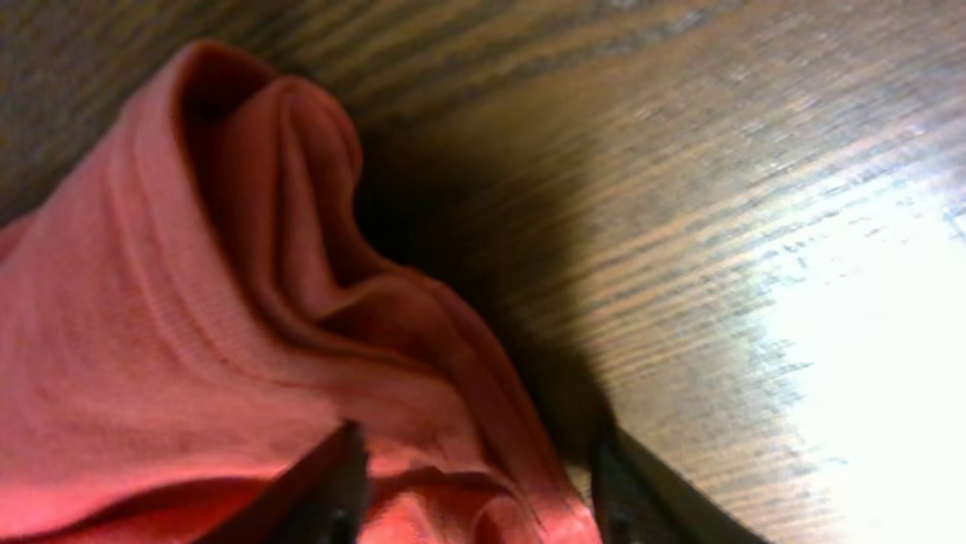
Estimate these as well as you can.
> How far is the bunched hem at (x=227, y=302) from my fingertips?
Around 2 in, I'd say.
